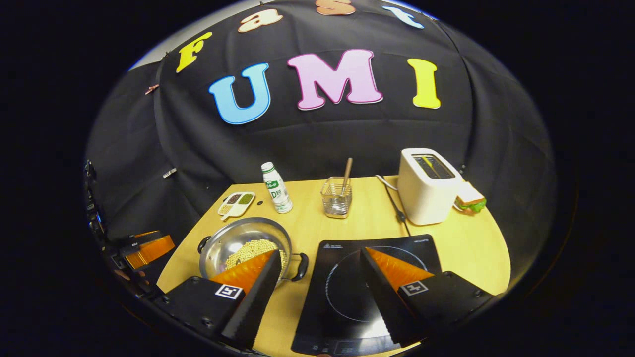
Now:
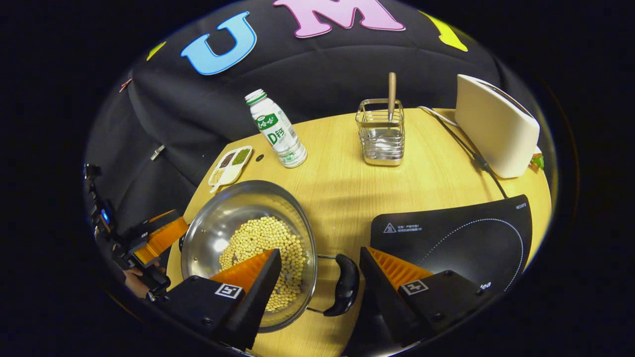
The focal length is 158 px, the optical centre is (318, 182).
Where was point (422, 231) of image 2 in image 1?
[343, 248]
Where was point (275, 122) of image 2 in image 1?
[276, 186]
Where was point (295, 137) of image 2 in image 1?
[287, 195]
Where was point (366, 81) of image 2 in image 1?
[342, 150]
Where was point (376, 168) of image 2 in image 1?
[331, 219]
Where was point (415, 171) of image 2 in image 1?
[355, 221]
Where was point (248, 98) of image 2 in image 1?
[263, 167]
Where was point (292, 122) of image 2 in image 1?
[286, 181]
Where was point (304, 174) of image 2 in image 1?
[289, 218]
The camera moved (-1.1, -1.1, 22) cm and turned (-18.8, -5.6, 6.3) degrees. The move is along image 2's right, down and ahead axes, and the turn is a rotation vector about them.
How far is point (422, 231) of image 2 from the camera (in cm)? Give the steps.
In image 1: (343, 248)
Lens distortion: too large to triangulate
Depth by eye ≈ 13.7 cm
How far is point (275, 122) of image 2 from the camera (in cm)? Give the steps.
In image 1: (276, 186)
Lens distortion: too large to triangulate
Depth by eye ≈ 26.4 cm
